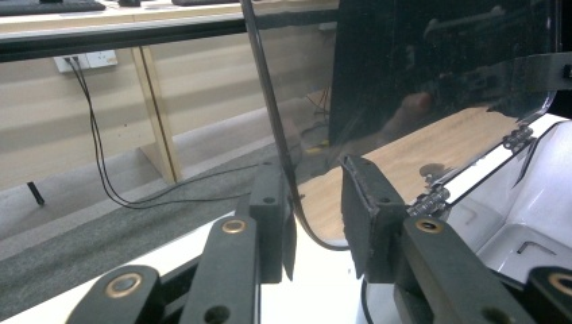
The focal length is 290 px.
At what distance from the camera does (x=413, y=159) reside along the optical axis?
0.166m

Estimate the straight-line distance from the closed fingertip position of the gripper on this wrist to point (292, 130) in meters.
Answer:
0.022

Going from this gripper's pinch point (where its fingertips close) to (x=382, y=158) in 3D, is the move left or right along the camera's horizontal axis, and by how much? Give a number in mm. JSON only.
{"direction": "right", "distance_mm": 43}

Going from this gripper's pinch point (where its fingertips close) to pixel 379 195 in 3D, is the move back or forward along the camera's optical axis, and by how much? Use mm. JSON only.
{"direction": "back", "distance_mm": 34}

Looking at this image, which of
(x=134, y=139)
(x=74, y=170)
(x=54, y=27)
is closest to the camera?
(x=54, y=27)

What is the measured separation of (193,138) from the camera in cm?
175.1

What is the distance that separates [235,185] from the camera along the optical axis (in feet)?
4.622

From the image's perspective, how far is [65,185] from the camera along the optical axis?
1381 millimetres

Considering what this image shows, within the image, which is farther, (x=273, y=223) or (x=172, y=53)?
(x=172, y=53)

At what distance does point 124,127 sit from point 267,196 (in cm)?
123.9

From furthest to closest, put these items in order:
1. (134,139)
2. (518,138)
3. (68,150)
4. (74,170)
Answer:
(74,170)
(134,139)
(68,150)
(518,138)

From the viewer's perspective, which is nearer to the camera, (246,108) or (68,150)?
(68,150)

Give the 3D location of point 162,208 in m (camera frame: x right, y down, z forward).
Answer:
(-0.538, 0.200, 1.266)

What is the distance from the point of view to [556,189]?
222mm

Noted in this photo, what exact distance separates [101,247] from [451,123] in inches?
49.77

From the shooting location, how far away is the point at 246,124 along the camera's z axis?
6.247ft

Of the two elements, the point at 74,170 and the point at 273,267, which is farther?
the point at 74,170

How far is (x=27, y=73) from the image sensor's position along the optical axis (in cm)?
88.1

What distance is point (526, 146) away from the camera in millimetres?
181

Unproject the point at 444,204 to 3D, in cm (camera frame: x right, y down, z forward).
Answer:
(6.4, 1.7, 11.9)

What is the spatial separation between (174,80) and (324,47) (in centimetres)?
119.9

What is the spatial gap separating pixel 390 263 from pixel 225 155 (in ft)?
5.206

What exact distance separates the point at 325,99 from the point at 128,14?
113.1 centimetres

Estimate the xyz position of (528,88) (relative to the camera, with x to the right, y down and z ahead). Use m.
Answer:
(0.168, -0.051, 0.202)

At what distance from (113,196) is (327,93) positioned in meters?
1.441

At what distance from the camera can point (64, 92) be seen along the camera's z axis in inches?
37.68

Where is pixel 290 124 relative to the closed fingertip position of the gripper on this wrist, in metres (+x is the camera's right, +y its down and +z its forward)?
(-0.008, -0.022, 0.004)
